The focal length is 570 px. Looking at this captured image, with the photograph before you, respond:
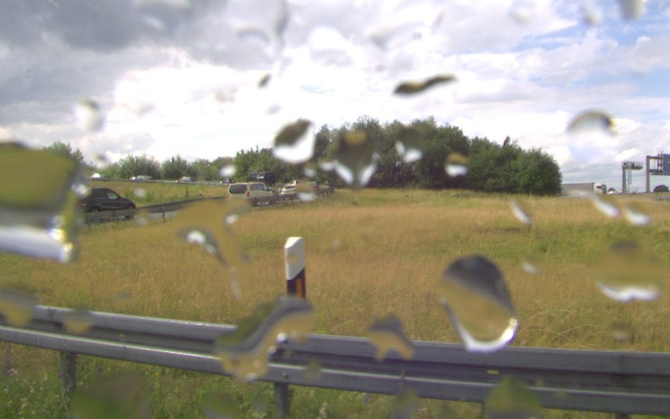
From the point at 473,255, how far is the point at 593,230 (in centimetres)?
842

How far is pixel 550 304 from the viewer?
9335 mm

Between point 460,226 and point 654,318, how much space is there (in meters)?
20.2

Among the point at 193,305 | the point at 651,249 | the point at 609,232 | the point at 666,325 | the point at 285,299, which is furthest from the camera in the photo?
the point at 609,232

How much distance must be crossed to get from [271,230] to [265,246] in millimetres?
4241

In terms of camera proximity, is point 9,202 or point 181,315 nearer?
point 181,315

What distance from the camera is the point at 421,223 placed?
95.1ft

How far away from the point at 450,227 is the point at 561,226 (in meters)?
5.49

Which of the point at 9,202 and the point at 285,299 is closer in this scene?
the point at 285,299

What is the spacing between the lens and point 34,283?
38.5 feet

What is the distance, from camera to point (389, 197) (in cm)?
6605

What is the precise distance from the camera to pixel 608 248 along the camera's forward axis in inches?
865

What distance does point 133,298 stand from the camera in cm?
998

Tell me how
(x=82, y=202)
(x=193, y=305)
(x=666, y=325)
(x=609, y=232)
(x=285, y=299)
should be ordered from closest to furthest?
(x=666, y=325)
(x=193, y=305)
(x=285, y=299)
(x=609, y=232)
(x=82, y=202)

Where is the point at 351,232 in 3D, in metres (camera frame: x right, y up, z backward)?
(0.82, -1.06, -26.73)

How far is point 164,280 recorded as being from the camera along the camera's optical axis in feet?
40.7

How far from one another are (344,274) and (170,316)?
4509 mm

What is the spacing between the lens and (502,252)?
2171cm

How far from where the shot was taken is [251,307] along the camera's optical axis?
890 centimetres

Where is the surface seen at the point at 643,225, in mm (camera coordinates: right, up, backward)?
(14965, -758, -26665)

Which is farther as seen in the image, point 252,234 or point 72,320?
point 252,234

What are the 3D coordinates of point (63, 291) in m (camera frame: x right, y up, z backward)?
(-4.84, -1.41, -10.38)

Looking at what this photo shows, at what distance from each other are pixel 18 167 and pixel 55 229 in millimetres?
4193
